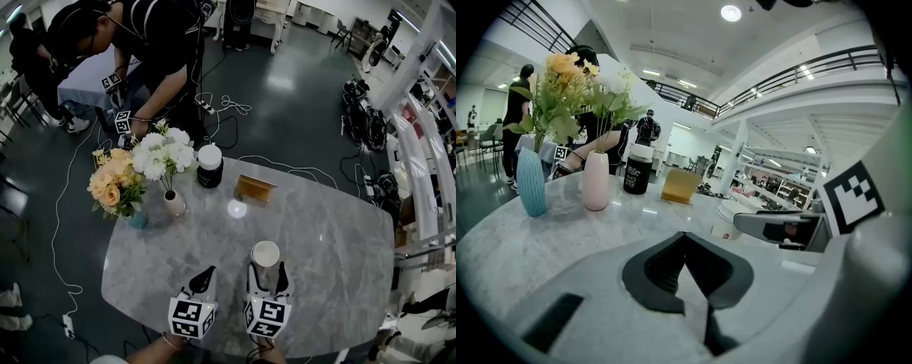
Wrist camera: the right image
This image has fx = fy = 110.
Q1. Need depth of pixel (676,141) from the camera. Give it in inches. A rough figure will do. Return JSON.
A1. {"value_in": 200}

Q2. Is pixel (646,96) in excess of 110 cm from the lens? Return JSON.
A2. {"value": true}

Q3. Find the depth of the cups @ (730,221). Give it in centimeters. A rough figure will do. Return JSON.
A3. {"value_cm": 17}

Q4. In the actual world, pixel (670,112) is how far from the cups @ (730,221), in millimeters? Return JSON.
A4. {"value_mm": 3670}

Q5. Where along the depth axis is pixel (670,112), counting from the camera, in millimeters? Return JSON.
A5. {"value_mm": 3032}

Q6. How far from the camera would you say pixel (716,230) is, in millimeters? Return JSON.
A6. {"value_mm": 195}

